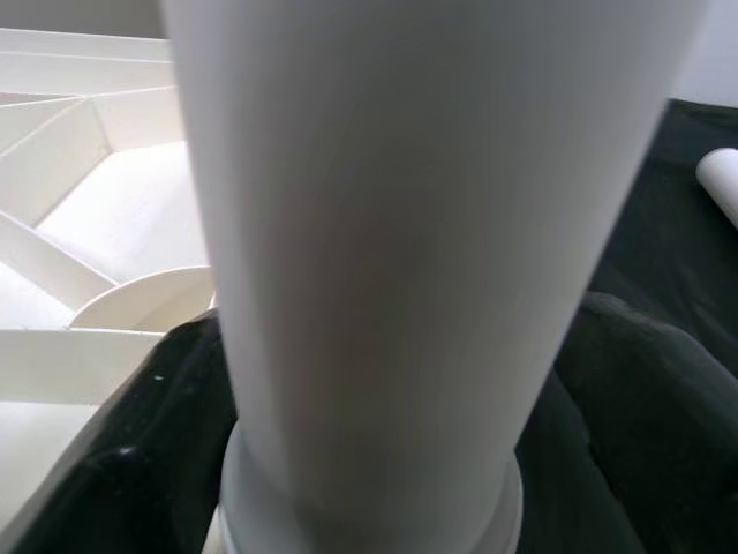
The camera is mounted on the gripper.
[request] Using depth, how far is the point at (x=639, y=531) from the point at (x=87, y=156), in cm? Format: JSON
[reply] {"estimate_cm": 27.1}
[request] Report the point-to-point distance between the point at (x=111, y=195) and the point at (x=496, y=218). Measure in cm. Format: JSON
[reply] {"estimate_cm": 22.6}
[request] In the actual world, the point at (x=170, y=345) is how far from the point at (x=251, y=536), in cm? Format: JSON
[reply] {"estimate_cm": 3.0}
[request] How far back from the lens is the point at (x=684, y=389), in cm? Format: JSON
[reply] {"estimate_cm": 6.1}
